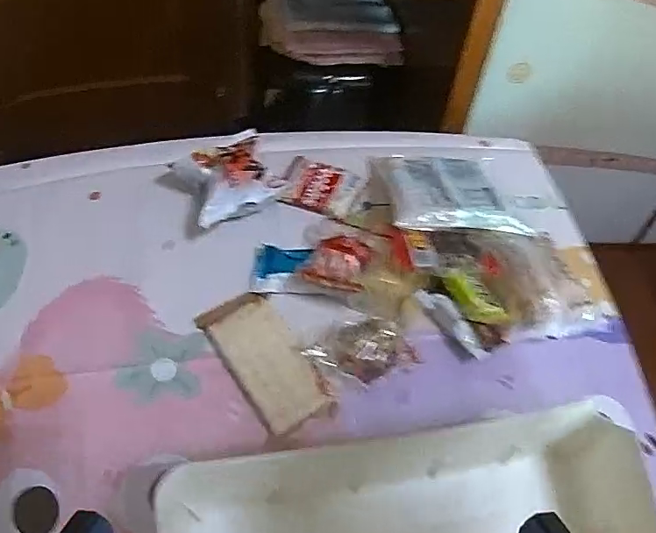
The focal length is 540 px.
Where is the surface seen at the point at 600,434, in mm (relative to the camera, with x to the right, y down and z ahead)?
(202, 114, 347)

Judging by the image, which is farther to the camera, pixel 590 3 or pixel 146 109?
pixel 146 109

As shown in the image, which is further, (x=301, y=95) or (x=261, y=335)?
(x=301, y=95)

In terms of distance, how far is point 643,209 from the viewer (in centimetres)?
139.8

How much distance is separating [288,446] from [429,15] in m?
0.95

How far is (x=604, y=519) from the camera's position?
13.09 inches

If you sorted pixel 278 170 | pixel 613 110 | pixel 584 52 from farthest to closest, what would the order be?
pixel 613 110, pixel 584 52, pixel 278 170

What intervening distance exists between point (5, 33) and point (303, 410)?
1444mm

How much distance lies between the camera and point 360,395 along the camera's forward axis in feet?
1.33

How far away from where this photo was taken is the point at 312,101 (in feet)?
4.05

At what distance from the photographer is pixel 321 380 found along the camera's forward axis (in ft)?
1.34

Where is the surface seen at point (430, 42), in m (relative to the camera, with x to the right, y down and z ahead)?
(0.207, -0.467, 1.032)

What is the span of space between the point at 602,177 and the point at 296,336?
1.15 meters

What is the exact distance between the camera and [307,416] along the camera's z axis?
390 mm

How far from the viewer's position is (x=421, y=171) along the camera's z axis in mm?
526

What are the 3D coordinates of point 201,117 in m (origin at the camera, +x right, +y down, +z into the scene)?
(-0.380, -0.471, 1.593)

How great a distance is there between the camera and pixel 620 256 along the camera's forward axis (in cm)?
151.0

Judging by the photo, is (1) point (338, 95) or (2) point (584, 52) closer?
(2) point (584, 52)

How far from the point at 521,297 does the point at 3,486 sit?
1.459ft

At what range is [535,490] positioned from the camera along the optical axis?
0.36 meters

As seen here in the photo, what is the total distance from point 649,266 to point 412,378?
145.2 cm

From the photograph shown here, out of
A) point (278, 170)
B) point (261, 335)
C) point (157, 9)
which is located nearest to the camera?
point (261, 335)

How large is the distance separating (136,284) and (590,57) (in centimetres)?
97.8
